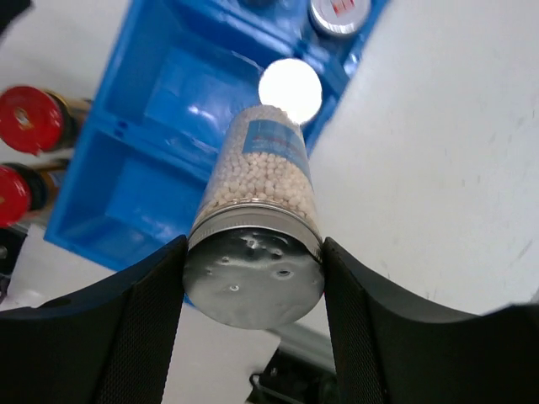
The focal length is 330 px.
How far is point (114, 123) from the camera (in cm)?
34.1
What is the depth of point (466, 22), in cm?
42.3
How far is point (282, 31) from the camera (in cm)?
32.4
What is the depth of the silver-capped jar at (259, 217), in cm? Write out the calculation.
Actual size ≈ 5.0 cm
Opposite edges: (195, 222), (315, 213)
Apparent size = √((315 − 195)² + (222 − 213)²) = 120 px
Depth = focal length × actual size ÷ apparent size = 330 × 5.0 ÷ 120 = 13.8 cm
